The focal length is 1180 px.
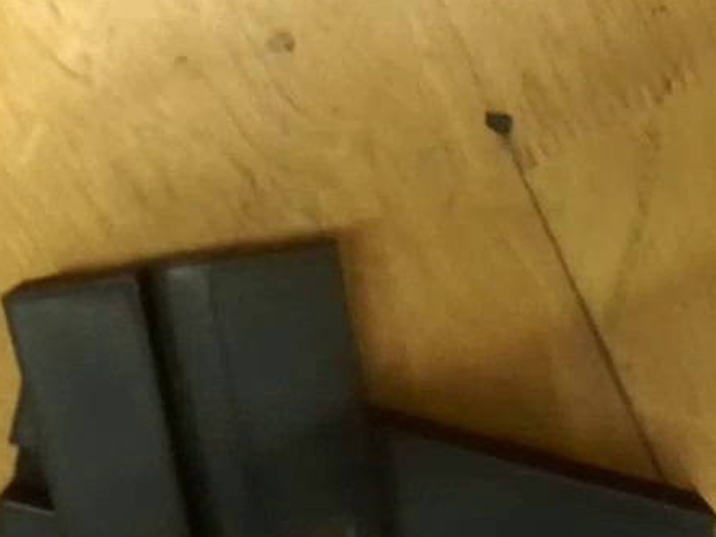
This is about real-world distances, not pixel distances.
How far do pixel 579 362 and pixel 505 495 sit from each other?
3.4 centimetres

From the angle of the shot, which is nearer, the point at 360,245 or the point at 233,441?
the point at 233,441

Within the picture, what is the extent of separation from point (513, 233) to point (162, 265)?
0.073 meters

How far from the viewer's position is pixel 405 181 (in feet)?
0.816

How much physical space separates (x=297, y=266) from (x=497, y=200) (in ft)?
0.158

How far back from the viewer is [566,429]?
25.9 cm

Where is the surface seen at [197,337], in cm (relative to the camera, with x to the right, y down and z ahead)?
(-3.0, 1.3, 22.3)

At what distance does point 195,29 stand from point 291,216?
41 millimetres

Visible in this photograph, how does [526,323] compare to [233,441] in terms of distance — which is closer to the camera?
[233,441]

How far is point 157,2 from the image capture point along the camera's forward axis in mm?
242

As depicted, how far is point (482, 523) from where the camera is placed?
25.0cm

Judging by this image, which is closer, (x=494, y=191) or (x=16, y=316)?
(x=16, y=316)

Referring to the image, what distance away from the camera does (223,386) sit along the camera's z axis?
0.222m

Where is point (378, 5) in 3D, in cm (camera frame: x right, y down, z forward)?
(0.4, -5.2, 24.2)

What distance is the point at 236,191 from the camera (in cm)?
24.9

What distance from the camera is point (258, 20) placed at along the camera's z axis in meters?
0.243

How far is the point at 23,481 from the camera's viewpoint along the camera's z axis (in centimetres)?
25.4

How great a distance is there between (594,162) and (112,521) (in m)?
0.121

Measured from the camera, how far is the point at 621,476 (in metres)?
0.258

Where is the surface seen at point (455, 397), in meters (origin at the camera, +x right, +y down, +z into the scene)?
(0.022, 0.028, 0.258)

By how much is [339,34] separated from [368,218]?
3.7 centimetres
